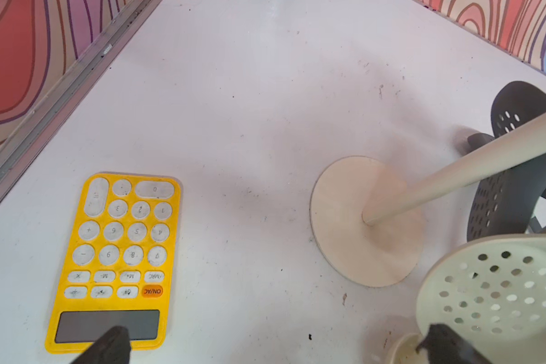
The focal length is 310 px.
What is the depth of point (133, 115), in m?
0.321
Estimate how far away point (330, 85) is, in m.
0.404
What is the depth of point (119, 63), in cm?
33.7
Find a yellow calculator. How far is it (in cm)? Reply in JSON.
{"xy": [117, 262], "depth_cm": 26.1}
